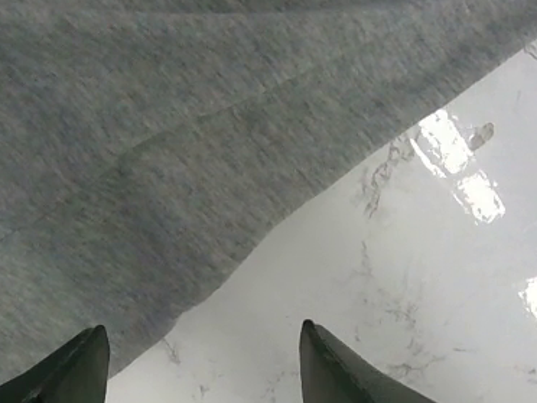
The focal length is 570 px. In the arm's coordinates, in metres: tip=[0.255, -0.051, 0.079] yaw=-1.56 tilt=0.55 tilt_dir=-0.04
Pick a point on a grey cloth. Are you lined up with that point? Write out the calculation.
Grey cloth: pixel (20, 132)
Where the gripper would land: (198, 251)
Offset right in the image ≈ -0.062 m
Offset up in the image ≈ 0.047 m
Image right, in the arm's axes = (cos(yaw), sin(yaw)) = (cos(-1.56), sin(-1.56)) = (0.011, -1.000)
Image up, in the arm's axes = (-sin(yaw), cos(yaw)) = (1.000, 0.011)
Move = offset right × image right + offset up × image up = -0.062 × (0.011, -1.000) + 0.047 × (1.000, 0.011) = (0.046, 0.063) m
New position = tip + move = (0.255, -0.051) + (0.046, 0.063) = (0.301, 0.012) m
Distance to move = √(0.046² + 0.063²) = 0.078 m
Lined up (within 0.02 m)? 0.078 ≥ 0.02, so no
